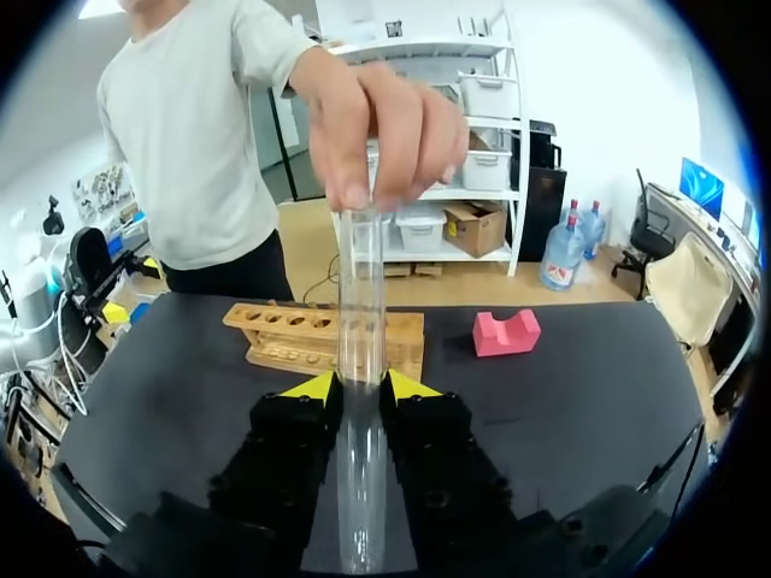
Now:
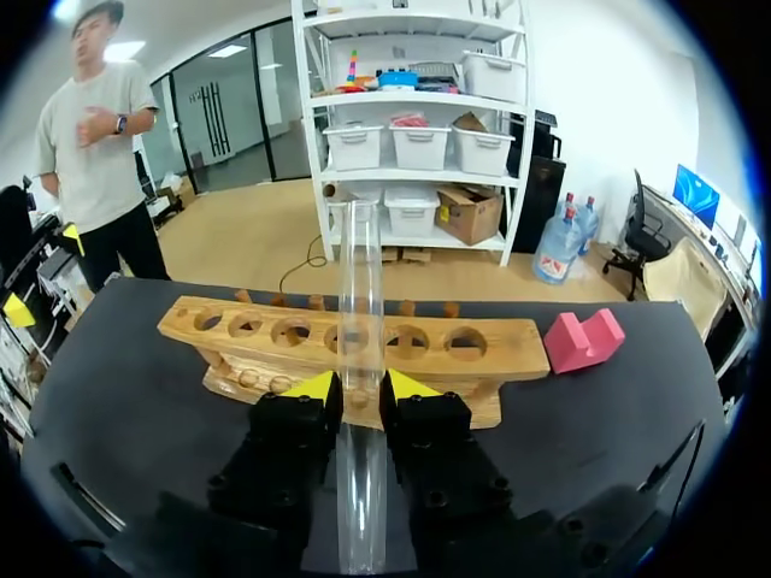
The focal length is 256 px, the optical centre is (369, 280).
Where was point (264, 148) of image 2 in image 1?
[284, 169]
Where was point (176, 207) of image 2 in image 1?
hidden
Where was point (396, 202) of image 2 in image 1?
[406, 221]
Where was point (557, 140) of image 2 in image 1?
[557, 149]
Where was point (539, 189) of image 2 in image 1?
[542, 199]
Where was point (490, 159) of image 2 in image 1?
[490, 175]
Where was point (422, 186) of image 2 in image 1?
[429, 204]
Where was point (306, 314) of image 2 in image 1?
[305, 311]
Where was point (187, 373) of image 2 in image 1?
[233, 354]
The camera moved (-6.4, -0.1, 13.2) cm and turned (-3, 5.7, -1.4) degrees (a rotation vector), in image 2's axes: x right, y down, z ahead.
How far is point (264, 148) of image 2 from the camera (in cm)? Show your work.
Match in image 1: (284, 169)
Lens distortion: too large to triangulate
Depth by eye ≈ 284.3 cm
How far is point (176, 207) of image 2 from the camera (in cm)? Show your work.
Match in image 1: hidden, so can't triangulate
Depth by eye ≈ 270.1 cm
